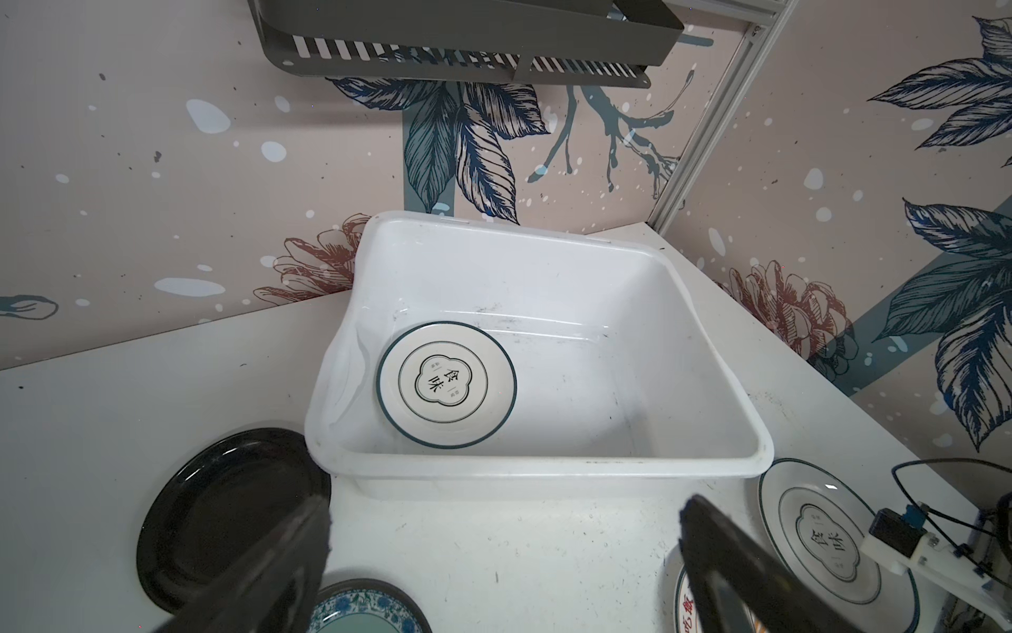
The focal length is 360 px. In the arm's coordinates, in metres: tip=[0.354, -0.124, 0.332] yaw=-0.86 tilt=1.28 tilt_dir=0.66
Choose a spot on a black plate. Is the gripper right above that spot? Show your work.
Black plate: at (219, 515)
Going straight down, the gripper lands: below the picture
Offset right in the picture ~ -0.215 m
Offset up in the picture ~ 0.087 m
Picture right, in the arm's axes = (cos(yaw), sin(yaw)) = (cos(-0.86), sin(-0.86)) = (0.652, -0.758)
Picture up, in the arm's axes = (-sin(yaw), cos(yaw)) = (0.758, 0.652)
Move = offset right * picture right + offset up * picture up = -0.215 * (0.652, -0.758) + 0.087 * (0.758, 0.652) = (-0.074, 0.220) m
Target = tip + move = (0.354, -0.124) + (-0.074, 0.220) = (0.280, 0.096) m
Length of the move = sqrt((-0.074)**2 + 0.220**2) = 0.232 m
Lined up (within 0.02 m)? 0.232 >= 0.02, so no
